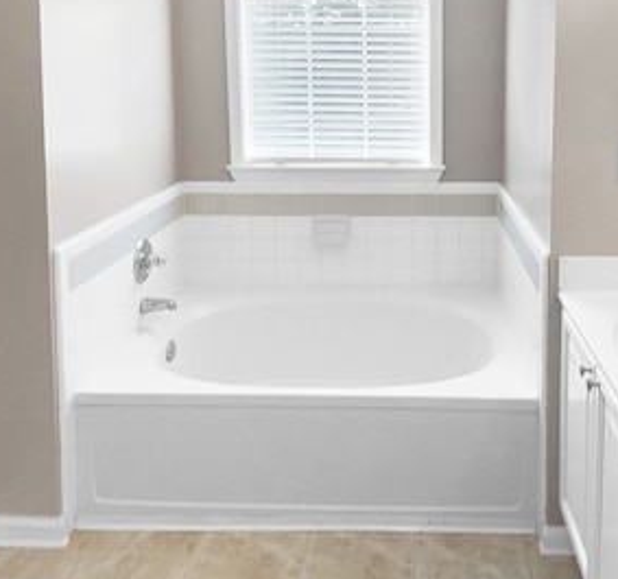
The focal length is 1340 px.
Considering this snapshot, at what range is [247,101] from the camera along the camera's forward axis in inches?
222

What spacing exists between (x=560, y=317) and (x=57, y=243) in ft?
4.79

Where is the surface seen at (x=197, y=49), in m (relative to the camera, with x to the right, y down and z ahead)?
(-0.45, -0.98, 5.56)

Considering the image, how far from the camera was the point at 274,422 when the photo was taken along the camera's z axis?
13.2 feet

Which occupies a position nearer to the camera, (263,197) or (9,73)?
(9,73)

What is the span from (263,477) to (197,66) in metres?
2.14

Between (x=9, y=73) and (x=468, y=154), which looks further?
(x=468, y=154)

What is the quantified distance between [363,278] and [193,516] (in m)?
1.79

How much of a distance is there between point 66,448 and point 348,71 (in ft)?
7.46

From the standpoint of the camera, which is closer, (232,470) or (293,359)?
(232,470)

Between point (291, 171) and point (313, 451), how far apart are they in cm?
183

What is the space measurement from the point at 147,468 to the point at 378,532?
0.73 m

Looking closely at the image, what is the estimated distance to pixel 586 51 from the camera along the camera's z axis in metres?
3.62

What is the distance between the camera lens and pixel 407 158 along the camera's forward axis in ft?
18.4

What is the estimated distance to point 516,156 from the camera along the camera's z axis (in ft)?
15.8

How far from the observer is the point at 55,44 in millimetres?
3905

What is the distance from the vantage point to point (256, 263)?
565cm

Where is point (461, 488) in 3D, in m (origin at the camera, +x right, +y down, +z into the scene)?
(0.46, 0.60, 4.00)

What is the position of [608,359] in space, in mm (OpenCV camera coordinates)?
(659, 154, 2935)

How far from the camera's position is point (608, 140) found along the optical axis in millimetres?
3660

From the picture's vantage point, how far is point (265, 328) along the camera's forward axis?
5.35 m
